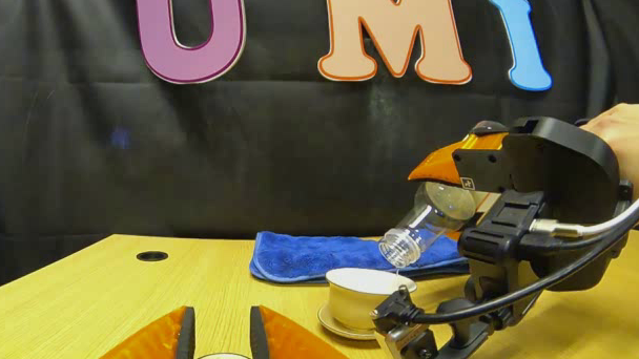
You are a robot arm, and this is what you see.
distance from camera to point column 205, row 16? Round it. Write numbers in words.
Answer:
Fifty-two centimetres.
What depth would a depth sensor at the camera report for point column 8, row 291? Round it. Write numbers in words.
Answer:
Twenty-four centimetres.
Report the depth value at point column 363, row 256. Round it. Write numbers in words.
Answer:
Forty-four centimetres.
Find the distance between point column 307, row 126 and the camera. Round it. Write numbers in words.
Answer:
Sixty-one centimetres.
